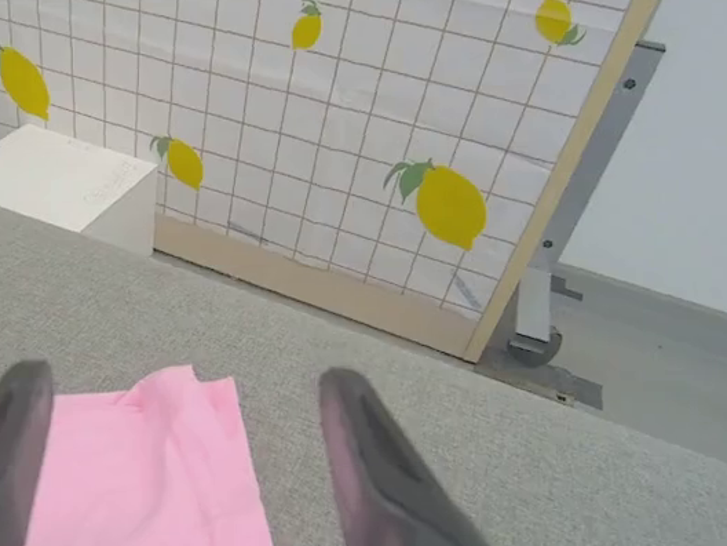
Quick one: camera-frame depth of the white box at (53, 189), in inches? 31.7 inches
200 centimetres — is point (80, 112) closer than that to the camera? yes
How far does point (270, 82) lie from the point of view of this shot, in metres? 0.810 metres
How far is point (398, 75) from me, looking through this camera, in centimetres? 77.8 centimetres
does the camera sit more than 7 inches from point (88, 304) yes
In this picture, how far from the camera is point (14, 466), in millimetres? 80 millimetres
